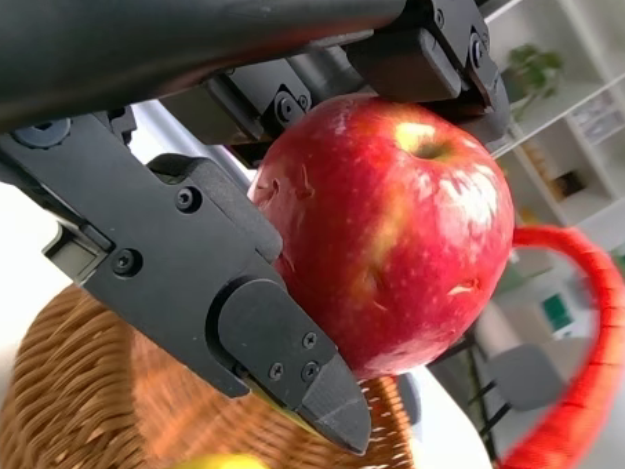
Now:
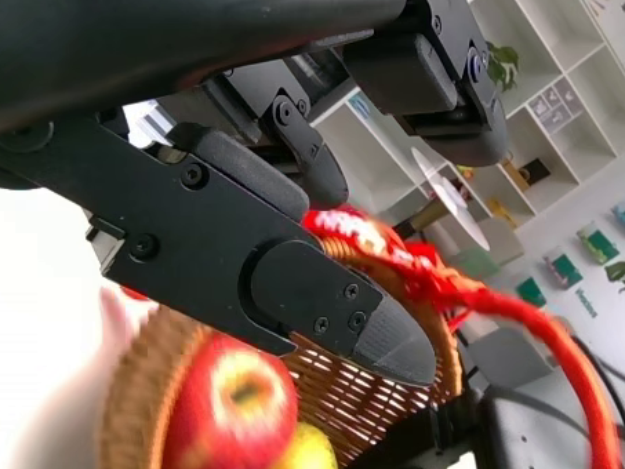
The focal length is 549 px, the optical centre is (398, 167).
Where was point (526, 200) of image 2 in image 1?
[558, 212]
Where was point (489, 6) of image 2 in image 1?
[535, 8]
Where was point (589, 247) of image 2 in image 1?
[623, 268]
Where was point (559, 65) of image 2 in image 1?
[605, 75]
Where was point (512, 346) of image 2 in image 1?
[533, 365]
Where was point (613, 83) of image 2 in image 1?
out of view
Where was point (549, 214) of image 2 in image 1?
[582, 229]
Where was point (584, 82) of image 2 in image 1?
out of view
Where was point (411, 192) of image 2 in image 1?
hidden
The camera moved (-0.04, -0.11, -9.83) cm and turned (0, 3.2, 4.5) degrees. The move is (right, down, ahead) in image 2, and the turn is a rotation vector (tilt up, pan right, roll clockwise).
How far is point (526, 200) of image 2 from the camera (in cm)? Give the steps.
Same point in image 1: (558, 212)
Lens distortion: small
Without the rotation = (558, 212) rotated by (0, -3.2, -4.5) degrees = (528, 200)
Shift in x = 528 - 526 = 2 px, too small to triangulate
Estimated depth ≈ 384.5 cm
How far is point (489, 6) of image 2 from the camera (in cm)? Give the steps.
Same point in image 1: (535, 8)
Lens distortion: small
Without the rotation = (535, 8) rotated by (0, -3.2, -4.5) degrees = (490, 1)
Shift in y = 1 - 6 = -5 px, too small to triangulate
Estimated depth ≈ 349.4 cm
